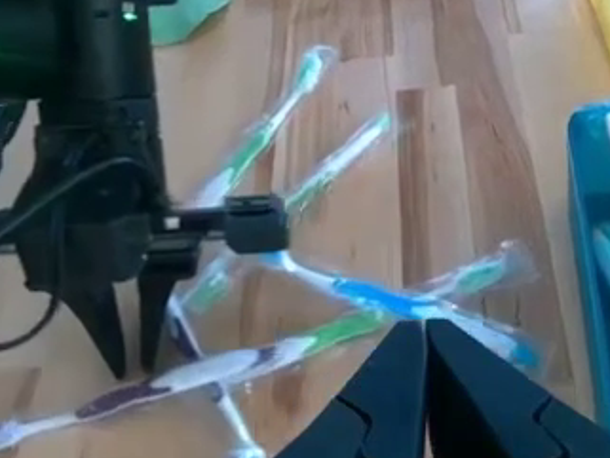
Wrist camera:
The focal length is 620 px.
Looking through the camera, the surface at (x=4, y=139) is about 515 mm away.
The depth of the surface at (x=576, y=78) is 416 mm.
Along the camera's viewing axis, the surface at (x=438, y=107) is 432 mm out.
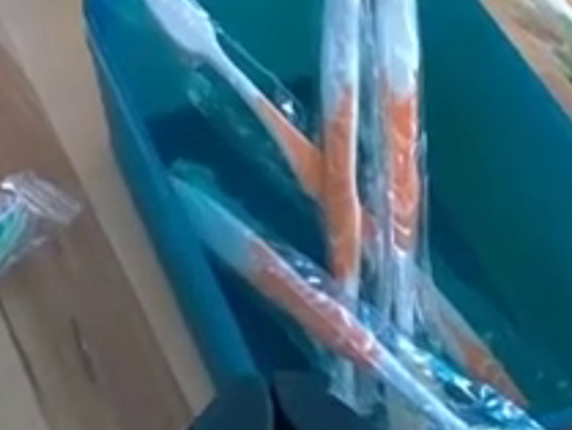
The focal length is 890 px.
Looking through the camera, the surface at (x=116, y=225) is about 310 mm away.
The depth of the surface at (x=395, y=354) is 233 mm.
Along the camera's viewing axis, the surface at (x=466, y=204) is 314 mm out.
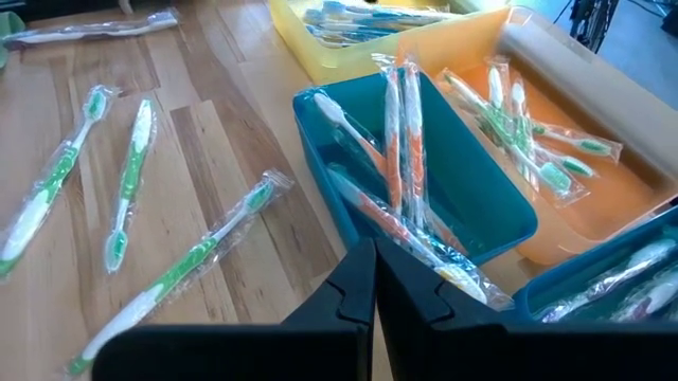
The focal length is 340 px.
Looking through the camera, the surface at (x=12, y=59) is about 380 mm away.
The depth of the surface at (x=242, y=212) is 295 mm.
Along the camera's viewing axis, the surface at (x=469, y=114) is 365 mm out.
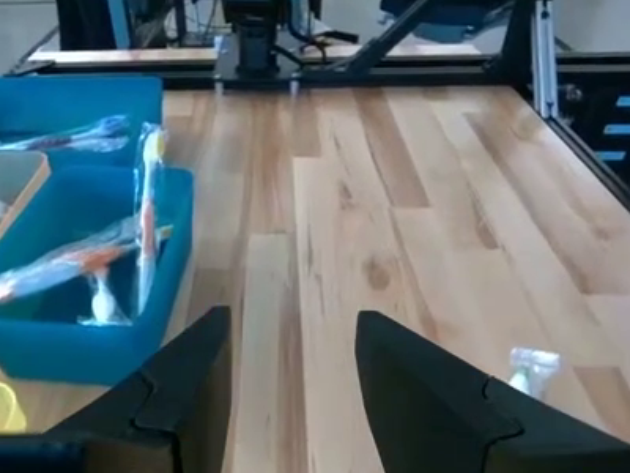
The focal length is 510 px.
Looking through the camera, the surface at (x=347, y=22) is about 3403 mm away.
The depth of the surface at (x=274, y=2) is 679 mm.
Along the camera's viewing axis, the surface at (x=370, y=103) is 716 mm out.
